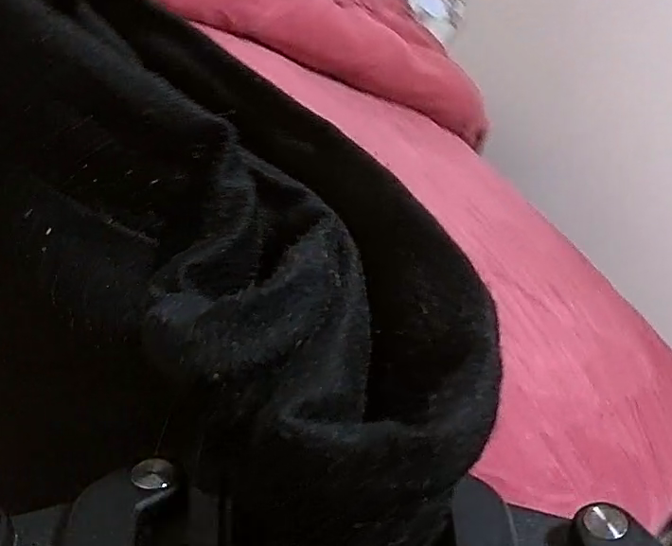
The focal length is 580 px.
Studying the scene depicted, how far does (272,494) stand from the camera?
7.5 centimetres

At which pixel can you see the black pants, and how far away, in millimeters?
(132, 205), 103 millimeters

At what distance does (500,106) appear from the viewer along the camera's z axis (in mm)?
2306

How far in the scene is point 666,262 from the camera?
5.809 feet

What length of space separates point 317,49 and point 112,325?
1297 mm

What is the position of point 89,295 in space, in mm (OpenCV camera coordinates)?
(-46, 5, 103)

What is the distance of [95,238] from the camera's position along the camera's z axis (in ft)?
0.340

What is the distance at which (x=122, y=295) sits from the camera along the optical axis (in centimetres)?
10.1

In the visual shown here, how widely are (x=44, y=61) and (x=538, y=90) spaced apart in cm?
235.8

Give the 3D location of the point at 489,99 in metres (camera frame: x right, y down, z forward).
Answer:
(0.668, -0.724, 2.347)

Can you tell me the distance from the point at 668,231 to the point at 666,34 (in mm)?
723

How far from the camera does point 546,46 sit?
2137mm

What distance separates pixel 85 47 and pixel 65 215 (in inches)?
1.29

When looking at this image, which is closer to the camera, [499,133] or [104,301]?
[104,301]

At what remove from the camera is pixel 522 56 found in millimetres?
2227

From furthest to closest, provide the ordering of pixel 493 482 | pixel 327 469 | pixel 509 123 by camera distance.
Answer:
pixel 509 123 → pixel 493 482 → pixel 327 469

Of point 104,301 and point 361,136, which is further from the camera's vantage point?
point 361,136

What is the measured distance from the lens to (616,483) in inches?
24.82
